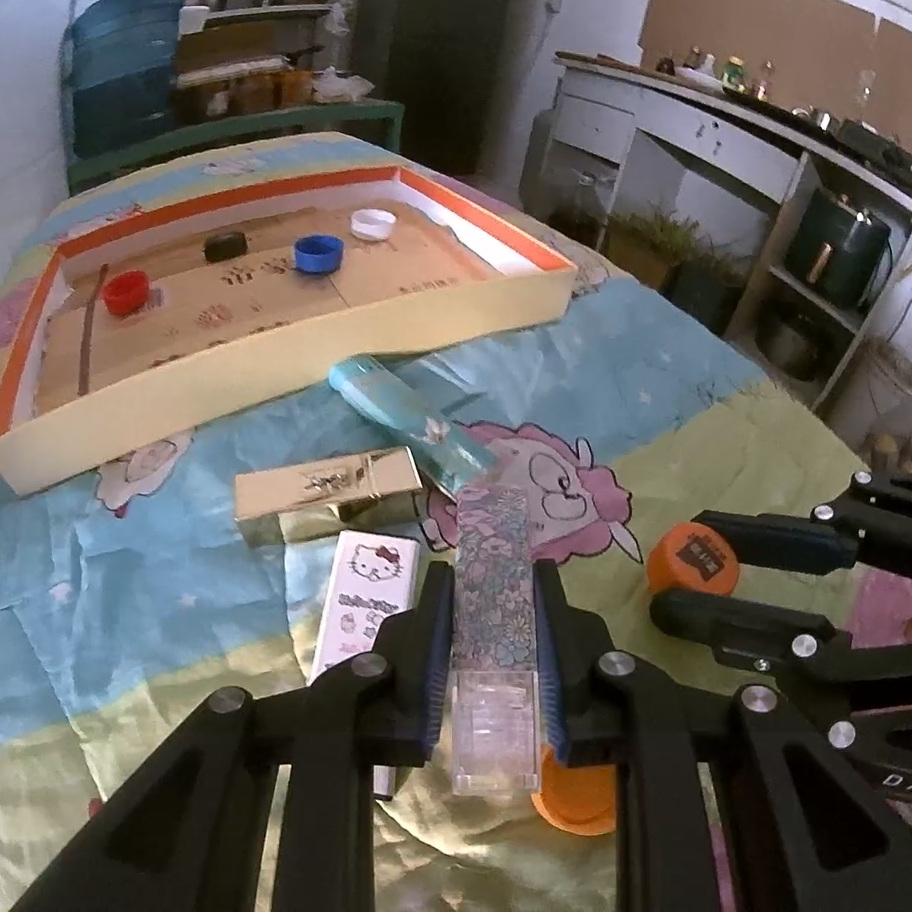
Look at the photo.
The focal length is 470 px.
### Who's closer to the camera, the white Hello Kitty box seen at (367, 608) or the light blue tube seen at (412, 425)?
the white Hello Kitty box

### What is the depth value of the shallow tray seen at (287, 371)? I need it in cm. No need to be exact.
17cm

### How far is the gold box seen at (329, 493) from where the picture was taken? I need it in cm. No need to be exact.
14cm

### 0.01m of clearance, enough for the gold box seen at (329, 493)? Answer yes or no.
no

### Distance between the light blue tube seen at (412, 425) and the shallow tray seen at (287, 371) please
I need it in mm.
59mm

